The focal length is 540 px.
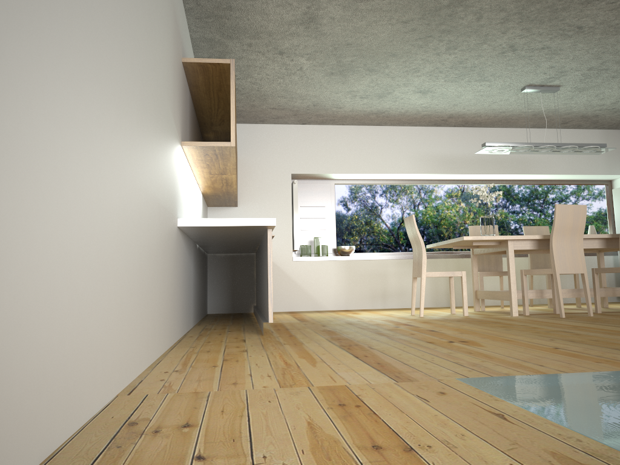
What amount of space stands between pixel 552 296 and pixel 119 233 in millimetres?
4694

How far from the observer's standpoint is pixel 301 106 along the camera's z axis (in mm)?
6422

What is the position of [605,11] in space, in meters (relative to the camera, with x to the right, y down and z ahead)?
(2.36, -1.63, 4.28)

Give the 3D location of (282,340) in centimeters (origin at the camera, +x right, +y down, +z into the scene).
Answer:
(-17, 78, 339)

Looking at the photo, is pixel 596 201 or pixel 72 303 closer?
pixel 72 303

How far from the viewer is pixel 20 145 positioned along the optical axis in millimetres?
1022

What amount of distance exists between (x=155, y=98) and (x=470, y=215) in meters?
5.98

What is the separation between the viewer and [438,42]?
4756mm

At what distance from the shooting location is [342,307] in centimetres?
692

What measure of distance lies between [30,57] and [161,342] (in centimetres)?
202

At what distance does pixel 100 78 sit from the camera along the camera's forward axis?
1.61 m

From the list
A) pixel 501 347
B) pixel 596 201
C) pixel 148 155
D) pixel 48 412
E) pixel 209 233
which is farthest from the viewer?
pixel 596 201

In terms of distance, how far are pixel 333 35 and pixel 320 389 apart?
349cm

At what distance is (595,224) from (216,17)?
21.2ft

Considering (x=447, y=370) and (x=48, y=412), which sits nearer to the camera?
(x=48, y=412)

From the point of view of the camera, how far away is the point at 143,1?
2.35 m

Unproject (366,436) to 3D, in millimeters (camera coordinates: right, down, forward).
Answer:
(131, 514, 1255)

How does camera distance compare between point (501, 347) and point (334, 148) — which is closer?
point (501, 347)

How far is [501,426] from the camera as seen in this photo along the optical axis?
4.30ft

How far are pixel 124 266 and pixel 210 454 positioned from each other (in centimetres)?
96

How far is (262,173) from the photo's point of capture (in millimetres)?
7001

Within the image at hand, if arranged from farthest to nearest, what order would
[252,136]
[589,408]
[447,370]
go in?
[252,136], [447,370], [589,408]

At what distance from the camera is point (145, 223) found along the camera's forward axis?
2.35 metres
